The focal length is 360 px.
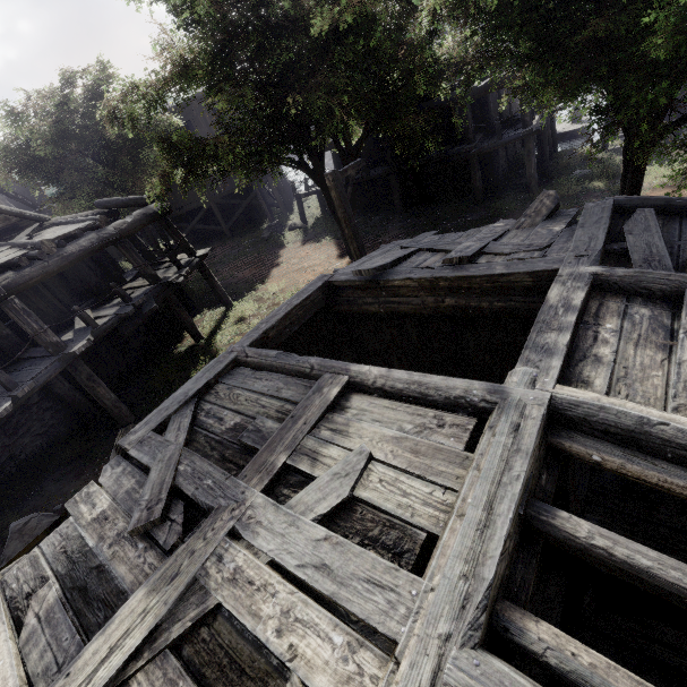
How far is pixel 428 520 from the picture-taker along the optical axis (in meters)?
2.84

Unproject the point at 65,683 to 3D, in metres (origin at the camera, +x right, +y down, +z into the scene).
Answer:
(-2.03, 2.47, 2.68)

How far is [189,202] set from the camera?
2657 cm

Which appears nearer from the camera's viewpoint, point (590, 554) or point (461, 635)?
point (461, 635)

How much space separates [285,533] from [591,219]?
5955mm

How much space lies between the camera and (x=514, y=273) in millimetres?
5088

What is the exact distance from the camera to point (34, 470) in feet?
34.0

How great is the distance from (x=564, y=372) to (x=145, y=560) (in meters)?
4.41

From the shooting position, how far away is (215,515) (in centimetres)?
348

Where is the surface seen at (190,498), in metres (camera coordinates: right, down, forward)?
(-1.63, 1.66, 3.91)

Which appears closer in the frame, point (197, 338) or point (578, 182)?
point (197, 338)

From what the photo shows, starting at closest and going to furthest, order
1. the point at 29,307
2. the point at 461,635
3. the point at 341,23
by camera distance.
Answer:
the point at 461,635, the point at 341,23, the point at 29,307

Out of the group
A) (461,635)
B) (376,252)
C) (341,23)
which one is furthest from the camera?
(341,23)

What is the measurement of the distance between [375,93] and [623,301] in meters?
11.8

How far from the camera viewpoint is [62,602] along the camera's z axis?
11.3 feet

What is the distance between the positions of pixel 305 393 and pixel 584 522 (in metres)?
3.09

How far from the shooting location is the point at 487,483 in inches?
109

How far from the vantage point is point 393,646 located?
7.42 feet

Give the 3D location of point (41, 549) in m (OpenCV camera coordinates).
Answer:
(-3.40, 2.31, 4.12)

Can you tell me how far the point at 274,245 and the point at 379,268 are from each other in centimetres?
1759

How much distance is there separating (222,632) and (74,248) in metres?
12.1

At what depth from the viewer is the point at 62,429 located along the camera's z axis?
458 inches

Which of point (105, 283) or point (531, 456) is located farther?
point (105, 283)
